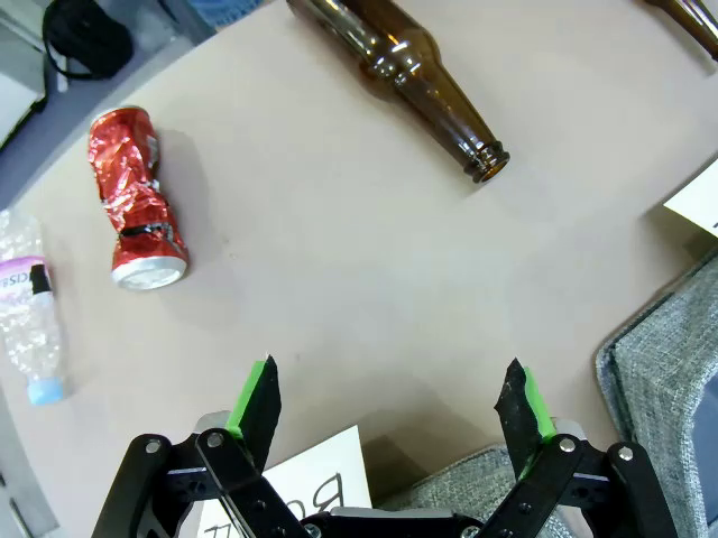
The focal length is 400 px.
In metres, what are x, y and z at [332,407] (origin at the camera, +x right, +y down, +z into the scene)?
(-0.021, 0.071, 0.236)

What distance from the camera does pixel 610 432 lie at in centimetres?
20.9

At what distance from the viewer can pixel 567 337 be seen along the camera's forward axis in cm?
21.9

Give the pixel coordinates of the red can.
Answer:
(136,202)

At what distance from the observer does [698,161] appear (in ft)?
0.694

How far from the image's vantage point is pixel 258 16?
26.6 cm

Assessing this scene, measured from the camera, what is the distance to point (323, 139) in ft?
0.827

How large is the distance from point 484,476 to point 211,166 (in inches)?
10.33

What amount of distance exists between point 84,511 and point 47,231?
25.7cm

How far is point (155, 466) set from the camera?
8.1cm

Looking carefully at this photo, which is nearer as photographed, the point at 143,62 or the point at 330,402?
the point at 330,402

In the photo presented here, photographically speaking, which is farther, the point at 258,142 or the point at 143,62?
the point at 143,62

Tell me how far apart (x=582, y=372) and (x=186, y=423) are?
0.259m

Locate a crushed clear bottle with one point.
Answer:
[29, 303]

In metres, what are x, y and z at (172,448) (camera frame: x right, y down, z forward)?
(-0.050, 0.041, 0.091)

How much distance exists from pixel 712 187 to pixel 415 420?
23.5cm

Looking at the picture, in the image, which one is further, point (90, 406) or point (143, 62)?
point (143, 62)

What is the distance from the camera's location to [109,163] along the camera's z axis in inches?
9.15

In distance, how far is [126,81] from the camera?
3.399 ft
